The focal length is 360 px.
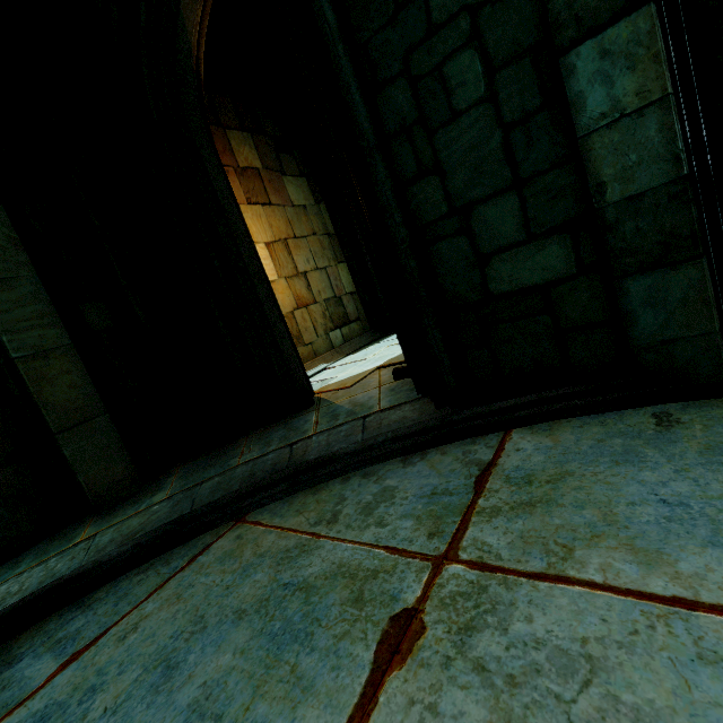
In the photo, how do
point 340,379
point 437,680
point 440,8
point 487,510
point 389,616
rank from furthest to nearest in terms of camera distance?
point 340,379, point 440,8, point 487,510, point 389,616, point 437,680

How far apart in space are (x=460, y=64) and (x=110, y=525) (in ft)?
14.5

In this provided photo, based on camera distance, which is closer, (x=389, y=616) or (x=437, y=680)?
(x=437, y=680)

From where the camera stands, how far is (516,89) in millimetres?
2043

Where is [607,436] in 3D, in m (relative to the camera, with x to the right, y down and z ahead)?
(1.34, 0.41, 1.97)

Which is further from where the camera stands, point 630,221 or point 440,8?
point 440,8

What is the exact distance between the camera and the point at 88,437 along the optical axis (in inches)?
148

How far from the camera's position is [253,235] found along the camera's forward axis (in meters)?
7.07

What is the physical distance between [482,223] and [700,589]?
6.76ft

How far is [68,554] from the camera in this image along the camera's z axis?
295 cm

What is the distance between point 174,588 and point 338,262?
780 centimetres

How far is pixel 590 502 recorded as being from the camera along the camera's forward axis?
61.8 inches

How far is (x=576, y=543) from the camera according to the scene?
1.39m

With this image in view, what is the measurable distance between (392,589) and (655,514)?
42.2 inches

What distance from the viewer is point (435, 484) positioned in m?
2.13

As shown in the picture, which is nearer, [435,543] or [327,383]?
[435,543]

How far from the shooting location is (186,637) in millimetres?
1661

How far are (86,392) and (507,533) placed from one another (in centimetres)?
420

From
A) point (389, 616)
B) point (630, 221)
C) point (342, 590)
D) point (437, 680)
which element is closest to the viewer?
point (437, 680)

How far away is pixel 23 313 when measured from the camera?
3.54 m

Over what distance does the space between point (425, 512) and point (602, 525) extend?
31.3 inches

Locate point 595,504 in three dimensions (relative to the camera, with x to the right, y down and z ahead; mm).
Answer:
(1002, 611, 1546)

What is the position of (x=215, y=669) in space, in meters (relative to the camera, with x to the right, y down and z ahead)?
(-0.58, 1.22, 1.44)
